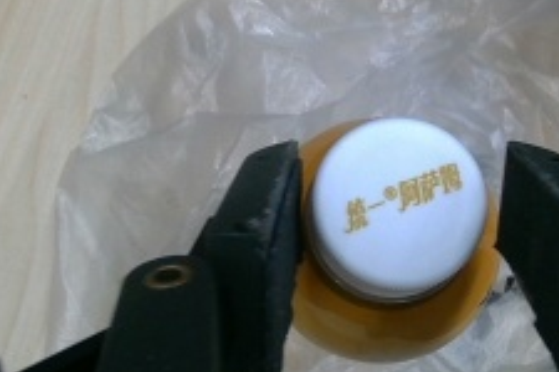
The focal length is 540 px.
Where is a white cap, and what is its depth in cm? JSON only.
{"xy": [396, 187], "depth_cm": 8.7}
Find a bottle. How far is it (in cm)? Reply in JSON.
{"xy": [396, 269], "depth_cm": 8.5}
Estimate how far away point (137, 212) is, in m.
0.220
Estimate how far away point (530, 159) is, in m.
0.092
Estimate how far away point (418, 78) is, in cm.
24.7
